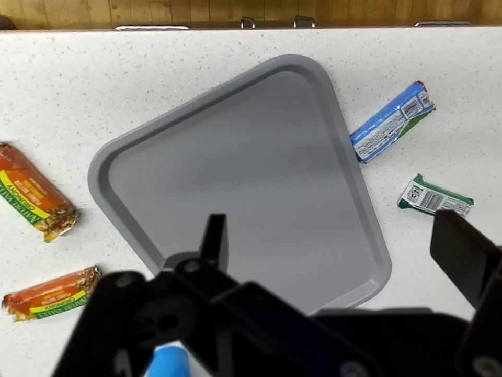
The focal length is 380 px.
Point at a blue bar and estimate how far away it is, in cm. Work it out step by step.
Pixel: (390, 123)
Opposite edges: (354, 151), (428, 92)
Span in pixels = √((428 − 354)² + (151 − 92)²) = 95 px
True span ≈ 11.6 cm
Depth = focal length × true span ÷ span in pixels = 380 × 11.6 ÷ 95 = 46.4 cm
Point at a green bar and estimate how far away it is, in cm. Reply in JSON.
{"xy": [435, 197], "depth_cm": 55.5}
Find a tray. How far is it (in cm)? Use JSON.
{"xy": [244, 183], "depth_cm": 49.0}
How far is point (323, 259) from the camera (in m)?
0.576
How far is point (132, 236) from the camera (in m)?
0.468
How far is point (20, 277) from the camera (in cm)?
47.6
